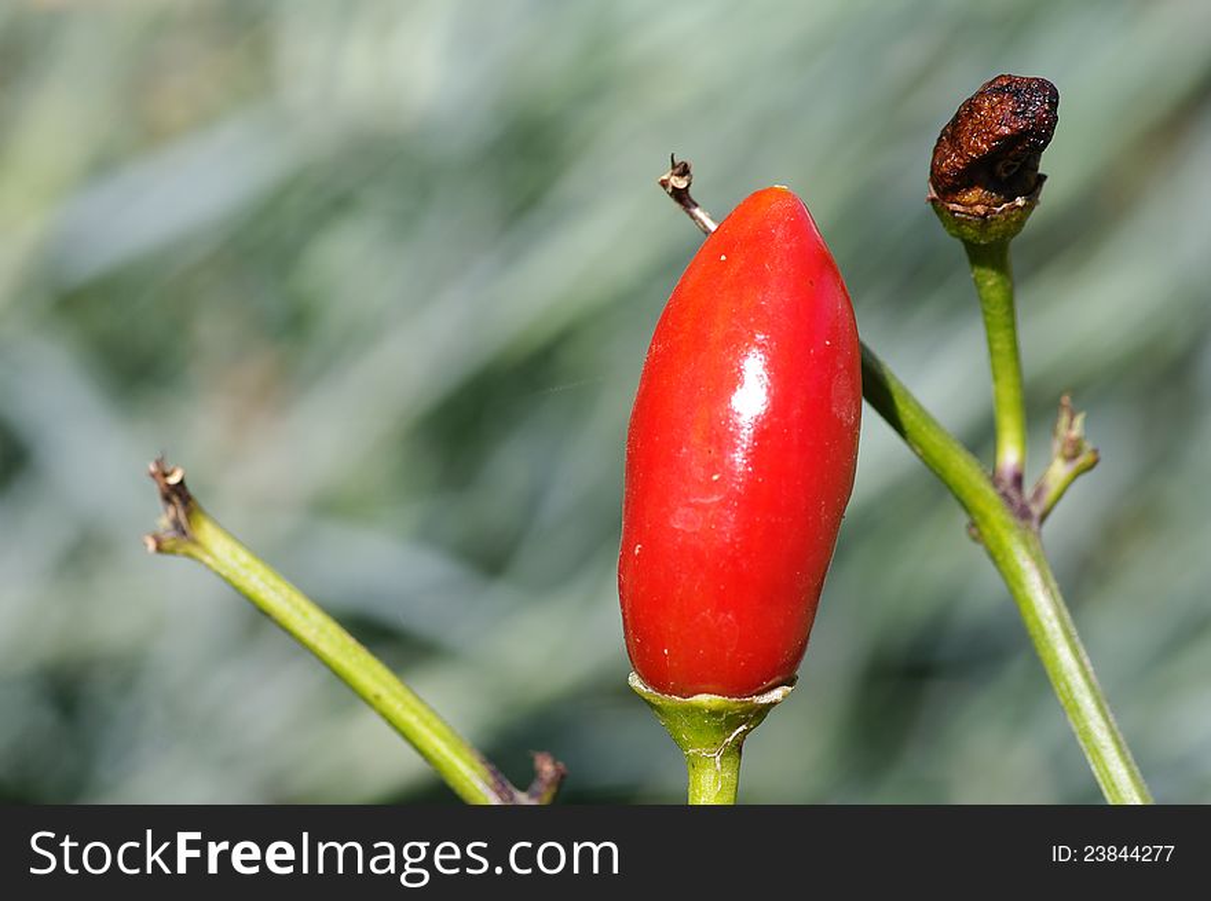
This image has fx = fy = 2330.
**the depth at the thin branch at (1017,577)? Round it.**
Approx. 12 cm.

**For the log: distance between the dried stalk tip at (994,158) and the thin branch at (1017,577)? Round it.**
Approx. 2 cm.

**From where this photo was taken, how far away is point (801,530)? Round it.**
Approx. 10 cm.

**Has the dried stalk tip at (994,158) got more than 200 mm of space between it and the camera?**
No.

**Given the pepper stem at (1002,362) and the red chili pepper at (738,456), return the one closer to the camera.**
The red chili pepper.

